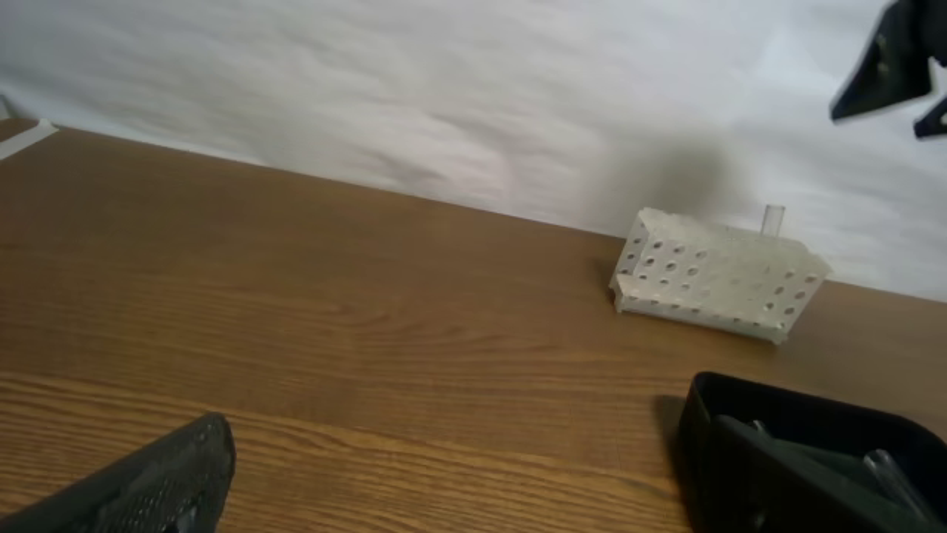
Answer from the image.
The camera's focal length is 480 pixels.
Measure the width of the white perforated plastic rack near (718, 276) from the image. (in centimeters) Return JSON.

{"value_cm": 10.2}

